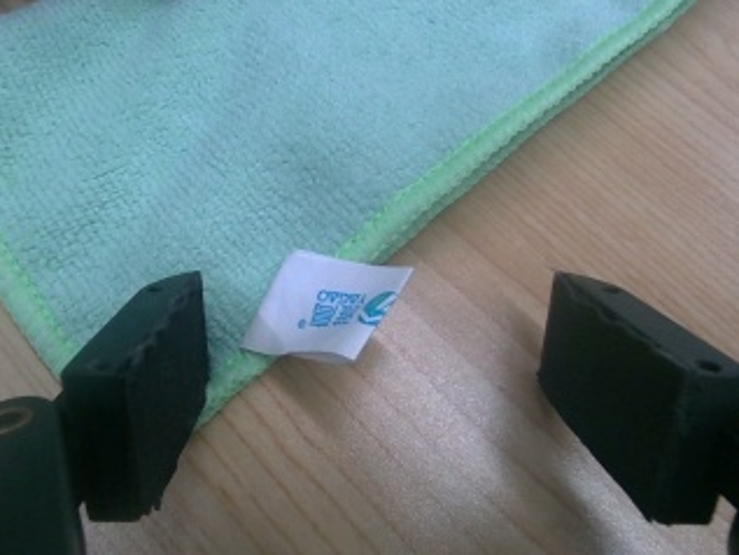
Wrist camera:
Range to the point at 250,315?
9.4 centimetres
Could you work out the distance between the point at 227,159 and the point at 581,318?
7.9 centimetres
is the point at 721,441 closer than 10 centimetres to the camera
yes
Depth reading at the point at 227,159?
11.1 centimetres
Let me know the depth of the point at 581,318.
8.2 centimetres
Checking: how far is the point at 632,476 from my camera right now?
7.2 centimetres
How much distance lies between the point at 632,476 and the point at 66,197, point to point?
11.1 centimetres
